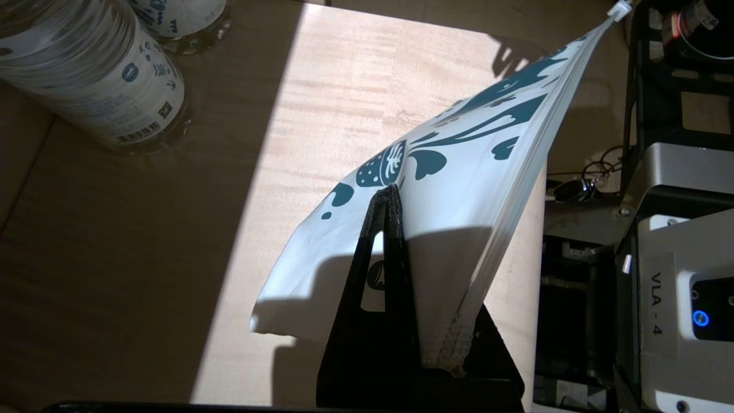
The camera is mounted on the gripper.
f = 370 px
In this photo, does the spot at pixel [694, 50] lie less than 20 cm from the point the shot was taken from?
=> No.
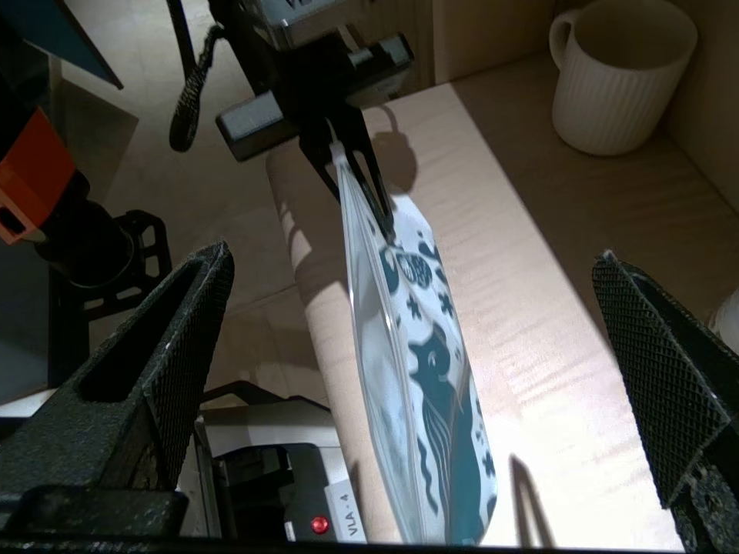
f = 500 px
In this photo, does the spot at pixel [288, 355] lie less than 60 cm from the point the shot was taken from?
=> No.
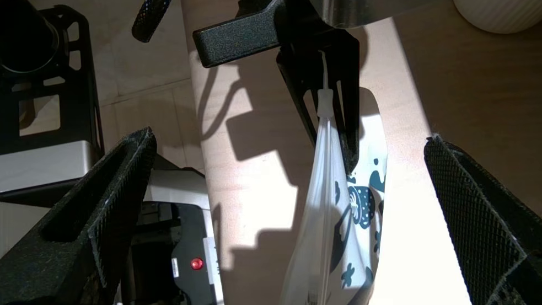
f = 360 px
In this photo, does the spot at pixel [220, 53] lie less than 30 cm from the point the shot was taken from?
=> Yes.
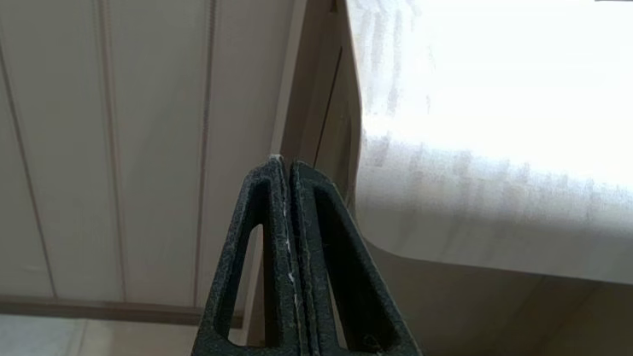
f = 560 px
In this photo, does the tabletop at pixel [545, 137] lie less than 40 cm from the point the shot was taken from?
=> Yes.
